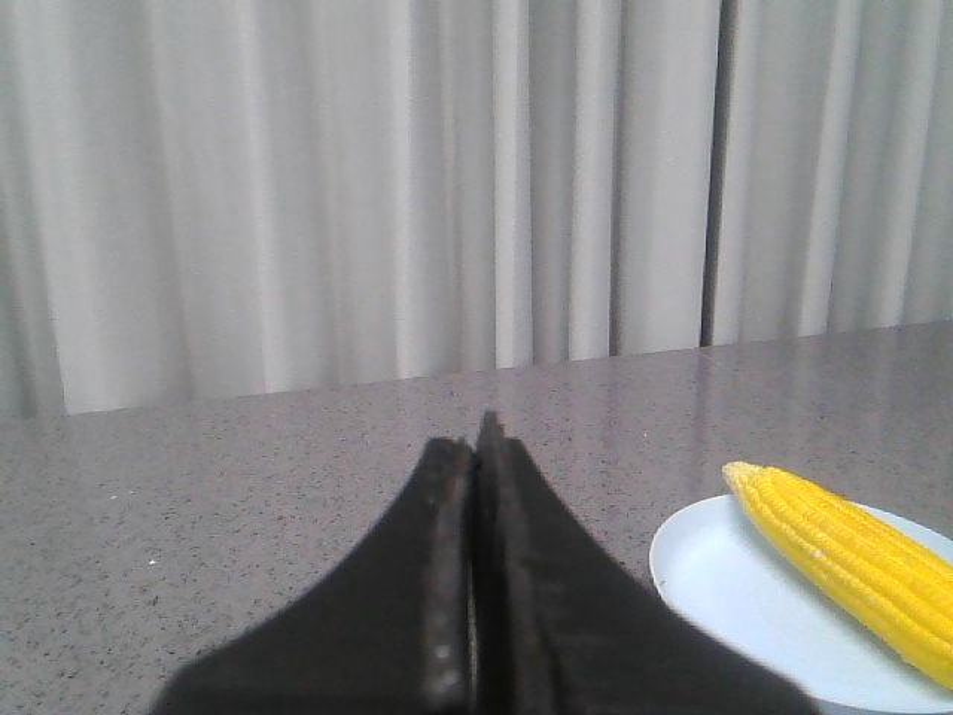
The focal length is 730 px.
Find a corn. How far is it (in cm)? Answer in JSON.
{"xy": [888, 580], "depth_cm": 35.8}
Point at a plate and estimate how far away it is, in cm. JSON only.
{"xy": [719, 574], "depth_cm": 42.3}
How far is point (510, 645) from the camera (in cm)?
7.6
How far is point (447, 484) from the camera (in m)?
0.101
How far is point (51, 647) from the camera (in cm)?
38.4
